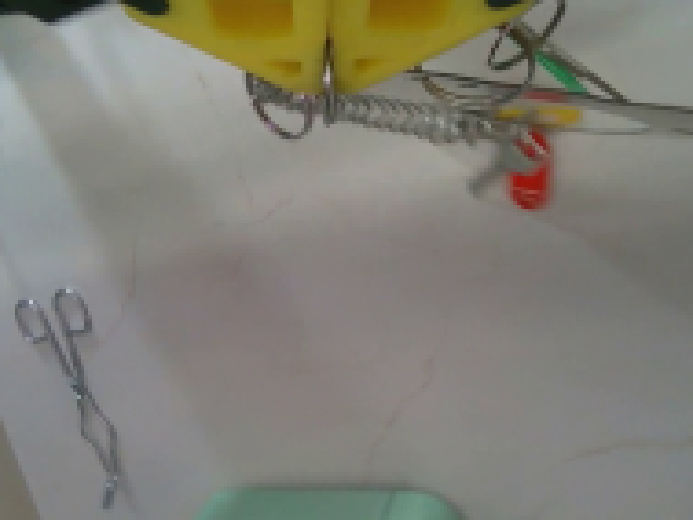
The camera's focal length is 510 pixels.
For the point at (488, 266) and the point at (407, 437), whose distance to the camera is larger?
the point at (407, 437)
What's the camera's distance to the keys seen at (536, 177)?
296 mm
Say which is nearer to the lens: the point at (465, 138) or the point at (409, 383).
the point at (465, 138)
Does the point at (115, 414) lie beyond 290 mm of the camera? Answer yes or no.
yes
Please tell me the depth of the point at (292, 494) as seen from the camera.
426 mm
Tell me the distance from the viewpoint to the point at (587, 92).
274 mm
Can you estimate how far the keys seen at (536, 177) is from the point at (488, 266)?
62 mm
